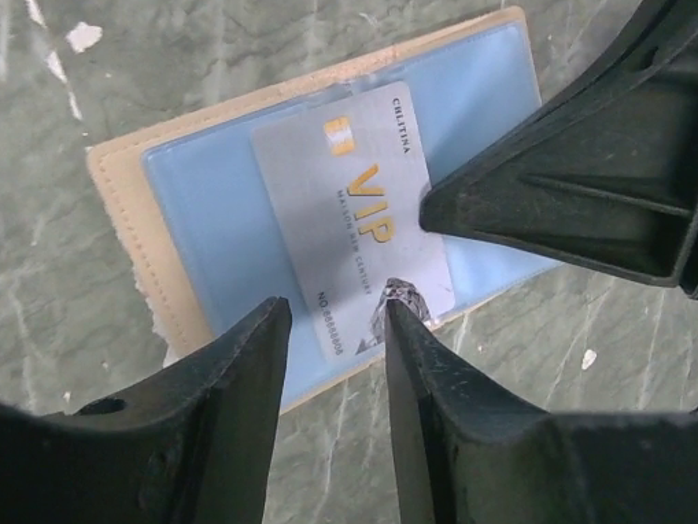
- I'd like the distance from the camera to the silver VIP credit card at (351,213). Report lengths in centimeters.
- Approximately 18.5 centimeters.
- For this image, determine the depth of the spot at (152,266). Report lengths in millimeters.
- Approximately 162 millimeters.
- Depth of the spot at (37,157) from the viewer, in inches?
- Approximately 5.6 inches.
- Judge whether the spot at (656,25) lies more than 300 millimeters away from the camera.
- No.
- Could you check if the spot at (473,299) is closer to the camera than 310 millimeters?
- Yes.
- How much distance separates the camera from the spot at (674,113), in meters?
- Approximately 0.144 meters.
